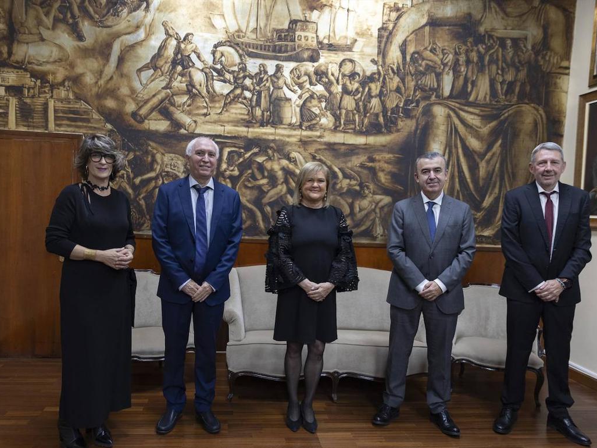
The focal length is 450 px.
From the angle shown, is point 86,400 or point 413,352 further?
point 413,352

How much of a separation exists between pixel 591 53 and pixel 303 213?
4132mm

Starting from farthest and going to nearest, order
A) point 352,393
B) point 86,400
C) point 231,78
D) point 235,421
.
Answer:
point 231,78 > point 352,393 > point 235,421 > point 86,400

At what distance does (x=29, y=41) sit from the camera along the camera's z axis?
4.71 meters

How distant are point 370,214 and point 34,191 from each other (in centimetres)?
378

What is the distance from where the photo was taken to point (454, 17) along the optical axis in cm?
537

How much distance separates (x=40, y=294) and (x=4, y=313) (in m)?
0.44

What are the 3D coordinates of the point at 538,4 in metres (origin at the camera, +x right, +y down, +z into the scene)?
(2.84, -2.61, 5.48)

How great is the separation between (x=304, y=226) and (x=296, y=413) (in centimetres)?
144

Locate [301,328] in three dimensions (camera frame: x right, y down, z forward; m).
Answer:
(0.02, 0.76, 3.28)

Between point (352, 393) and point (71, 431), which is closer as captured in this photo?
point (71, 431)

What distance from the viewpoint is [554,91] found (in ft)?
18.2

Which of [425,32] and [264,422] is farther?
[425,32]

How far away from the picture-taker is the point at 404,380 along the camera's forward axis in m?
3.62

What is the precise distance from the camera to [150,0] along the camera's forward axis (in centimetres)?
490

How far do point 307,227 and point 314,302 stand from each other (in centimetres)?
55

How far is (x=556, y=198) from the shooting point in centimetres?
360

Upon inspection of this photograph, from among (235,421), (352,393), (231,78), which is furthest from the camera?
(231,78)

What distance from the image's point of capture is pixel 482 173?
18.0 ft

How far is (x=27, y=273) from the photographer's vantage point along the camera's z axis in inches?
188

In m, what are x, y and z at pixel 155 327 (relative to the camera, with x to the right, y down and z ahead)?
(-1.50, 1.09, 4.62)

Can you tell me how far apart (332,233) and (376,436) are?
158cm

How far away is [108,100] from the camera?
487 centimetres
